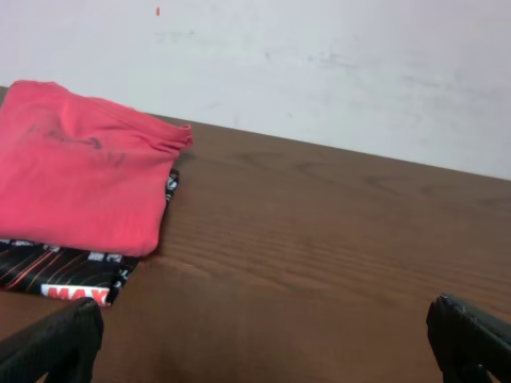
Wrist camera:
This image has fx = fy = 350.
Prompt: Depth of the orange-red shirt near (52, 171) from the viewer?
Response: Around 30.5cm.

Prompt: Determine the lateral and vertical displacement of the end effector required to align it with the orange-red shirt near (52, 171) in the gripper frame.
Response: Move 19.0cm left and 4.6cm down.

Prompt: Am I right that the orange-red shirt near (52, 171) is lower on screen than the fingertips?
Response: No.

